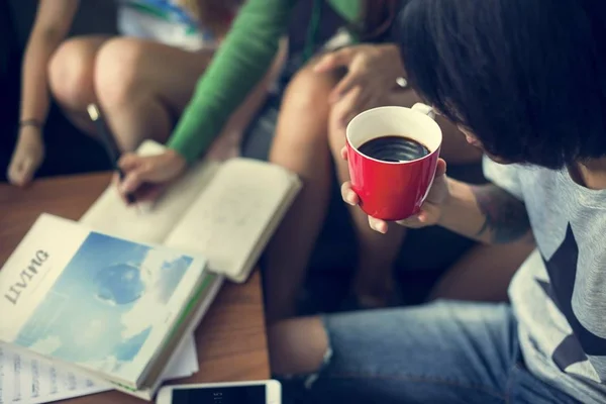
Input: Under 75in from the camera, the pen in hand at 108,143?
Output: yes
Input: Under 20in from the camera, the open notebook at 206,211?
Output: no
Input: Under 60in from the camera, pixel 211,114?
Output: yes
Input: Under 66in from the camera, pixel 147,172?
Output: yes
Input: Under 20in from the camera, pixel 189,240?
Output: no
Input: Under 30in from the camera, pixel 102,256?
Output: no
